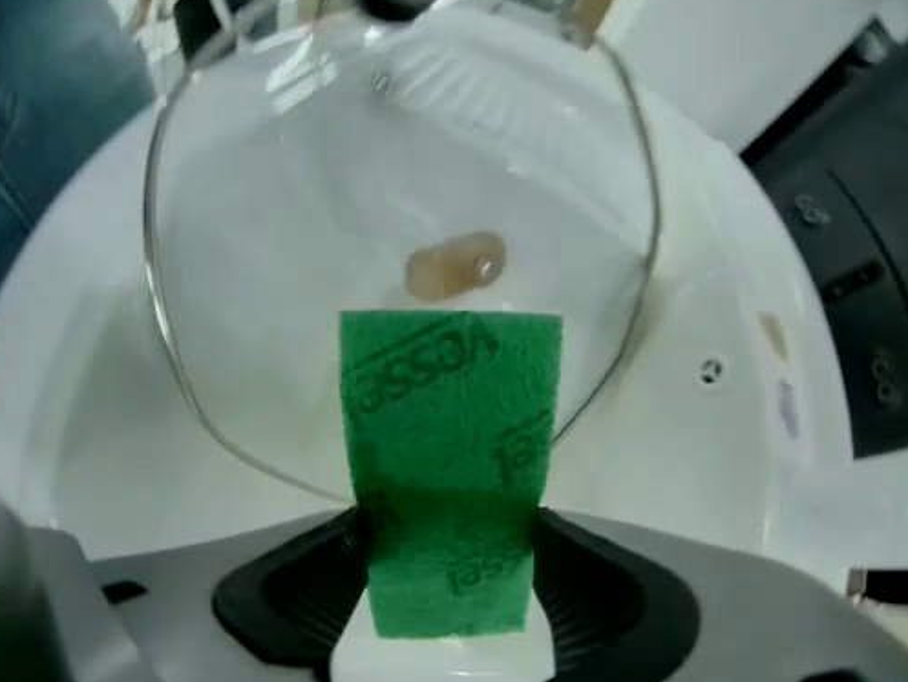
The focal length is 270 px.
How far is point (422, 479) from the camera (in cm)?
8.9
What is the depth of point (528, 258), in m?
0.208
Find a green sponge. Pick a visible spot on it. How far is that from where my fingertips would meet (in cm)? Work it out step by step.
Where the fingertips would meet: pixel (427, 506), depth ≈ 10.7 cm
Green sponge: pixel (448, 448), depth ≈ 8.8 cm
Forward = object depth - fingertip depth = 8.8 - 10.7 = -1.9 cm
Right of the fingertips ≈ 0.8 cm
Down from the fingertips ≈ -2.9 cm
Straight-line distance = √(forward² + right² + down²) = √((-1.9)² + 0.8² + (-2.9)²) = 3.6 cm
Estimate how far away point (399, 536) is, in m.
0.091
